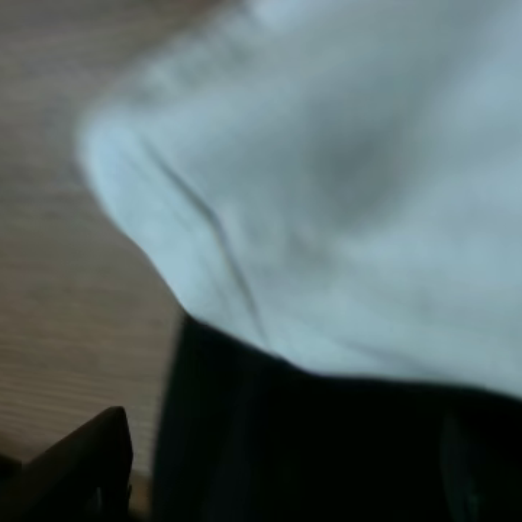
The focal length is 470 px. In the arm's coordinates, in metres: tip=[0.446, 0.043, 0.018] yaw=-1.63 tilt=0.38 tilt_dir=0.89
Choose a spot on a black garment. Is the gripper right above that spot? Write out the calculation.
Black garment: pixel (292, 444)
Going straight down, the gripper lands at: (329, 373)
Error right in the image ~ -0.010 m
Error up in the image ~ -0.023 m
Image right, in the arm's axes = (cos(yaw), sin(yaw)) = (cos(-1.63), sin(-1.63)) = (-0.059, -0.998)
Image up, in the arm's axes = (-sin(yaw), cos(yaw)) = (0.998, -0.059)
Move = error right * image right + error up * image up = -0.010 * (-0.059, -0.998) + (-0.023) * (0.998, -0.059) = (-0.022, 0.011) m
New position = tip + move = (0.446, 0.043) + (-0.022, 0.011) = (0.424, 0.054) m
Length of the move = sqrt((-0.022)**2 + 0.011**2) = 0.025 m
Lined up (within 0.02 m)? 0.025 >= 0.02, so no
